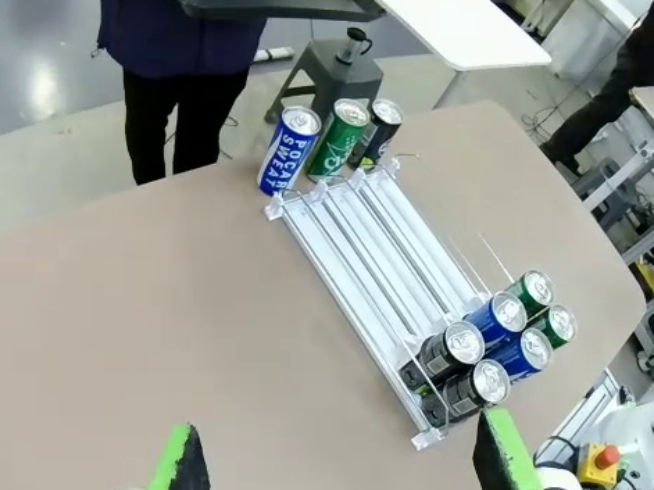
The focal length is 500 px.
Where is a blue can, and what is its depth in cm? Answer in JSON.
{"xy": [297, 129], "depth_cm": 60.4}
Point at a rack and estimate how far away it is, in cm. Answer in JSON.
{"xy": [396, 282], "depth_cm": 69.6}
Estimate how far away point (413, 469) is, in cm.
58.3
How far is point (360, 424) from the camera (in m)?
0.590
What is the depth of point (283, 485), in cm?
52.6
